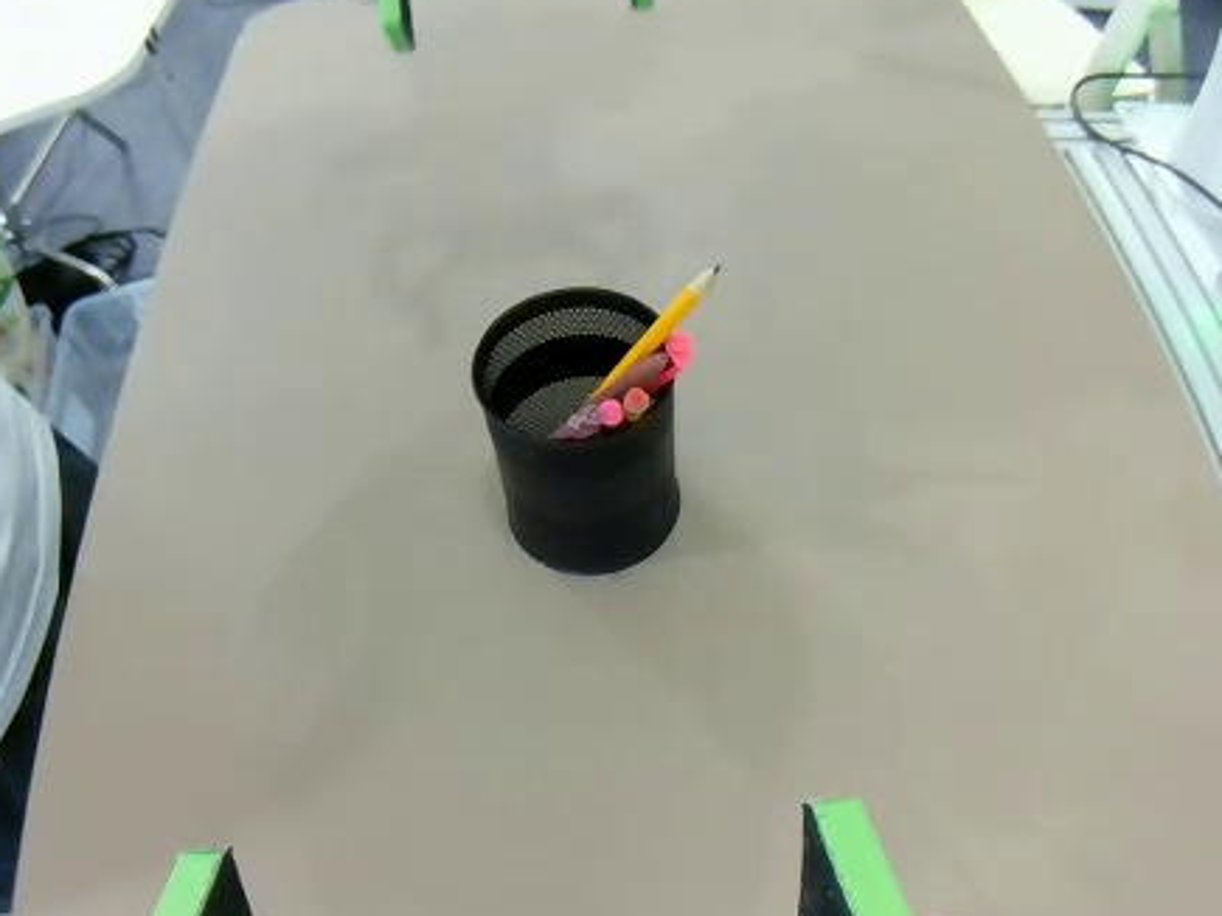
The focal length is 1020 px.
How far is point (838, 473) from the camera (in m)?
0.469
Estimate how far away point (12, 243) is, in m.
2.107
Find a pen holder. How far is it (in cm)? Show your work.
Location: (594, 504)
Edges: (549, 292), (618, 568)
Span in the image = √((618 - 549)² + (568 - 292)²) = 284 px
Physical span ≈ 12.5 cm
Distance from the camera = focal length × physical span / span in the image = 1020 × 12.5 / 284 = 44.9 cm
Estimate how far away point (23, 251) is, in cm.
209.3
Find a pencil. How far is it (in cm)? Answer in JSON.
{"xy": [667, 327], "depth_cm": 35.3}
